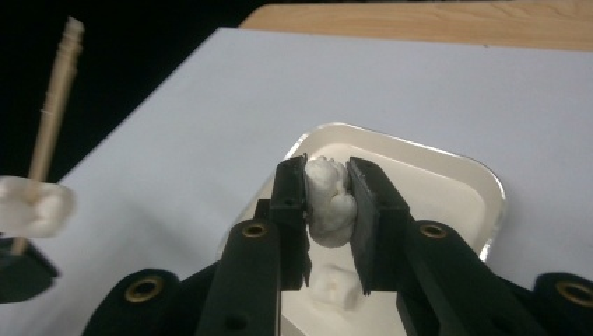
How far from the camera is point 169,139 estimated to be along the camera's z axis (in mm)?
365

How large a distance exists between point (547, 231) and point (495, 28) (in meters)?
0.221

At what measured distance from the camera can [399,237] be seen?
2.97 inches

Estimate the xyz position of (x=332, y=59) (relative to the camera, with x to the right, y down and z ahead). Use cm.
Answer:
(4.0, -11.9, 33.5)

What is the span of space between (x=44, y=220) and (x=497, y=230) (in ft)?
0.672

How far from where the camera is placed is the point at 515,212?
178 mm

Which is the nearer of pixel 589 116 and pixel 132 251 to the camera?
pixel 589 116

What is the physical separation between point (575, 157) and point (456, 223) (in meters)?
0.081

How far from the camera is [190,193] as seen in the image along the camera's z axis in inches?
11.61

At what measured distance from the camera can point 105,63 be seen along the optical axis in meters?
0.661

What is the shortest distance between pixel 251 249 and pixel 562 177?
0.669ft

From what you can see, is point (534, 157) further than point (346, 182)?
Yes

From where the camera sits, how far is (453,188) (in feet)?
0.650

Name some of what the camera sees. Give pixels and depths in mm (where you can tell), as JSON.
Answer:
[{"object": "skewer", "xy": [53, 111]}, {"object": "tray", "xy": [490, 189], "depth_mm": 179}]

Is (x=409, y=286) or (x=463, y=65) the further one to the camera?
(x=463, y=65)

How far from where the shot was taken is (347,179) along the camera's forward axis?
101mm

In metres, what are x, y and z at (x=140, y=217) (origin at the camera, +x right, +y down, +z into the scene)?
(-0.155, 0.050, 0.303)

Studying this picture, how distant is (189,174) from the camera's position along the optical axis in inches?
12.33
